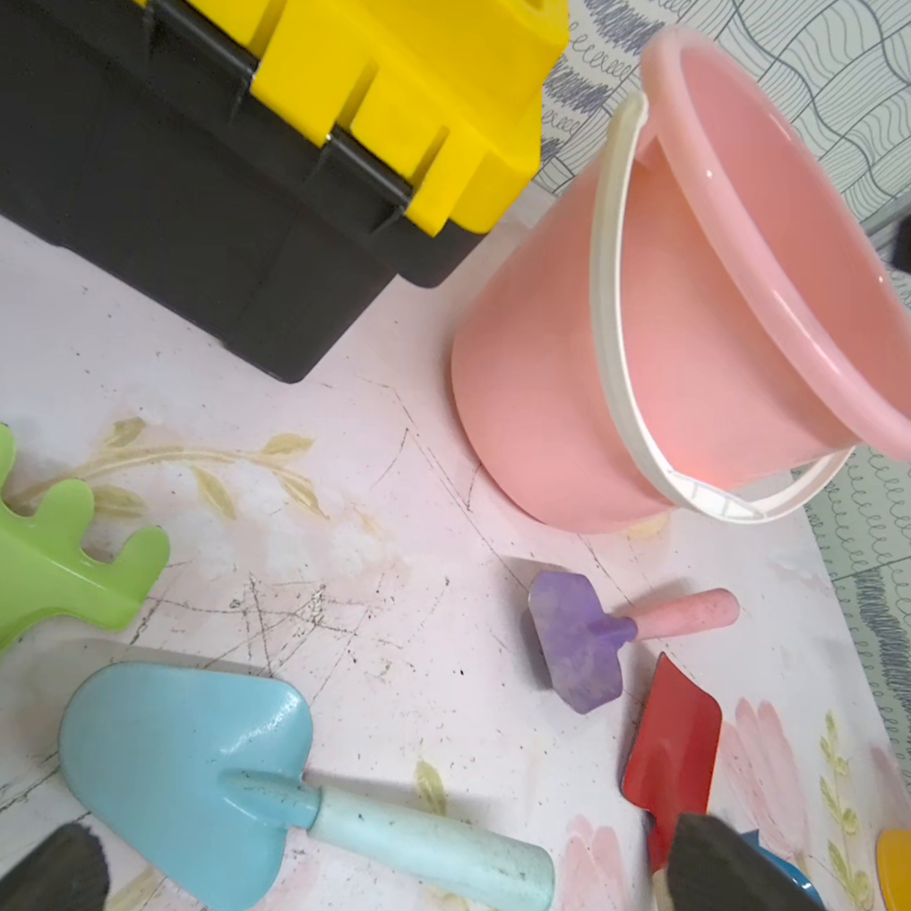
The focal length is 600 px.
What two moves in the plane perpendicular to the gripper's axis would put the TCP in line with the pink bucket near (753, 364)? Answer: 14.7 cm to the right, 2.9 cm up.
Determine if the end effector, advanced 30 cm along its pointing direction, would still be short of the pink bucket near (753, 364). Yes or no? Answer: No.
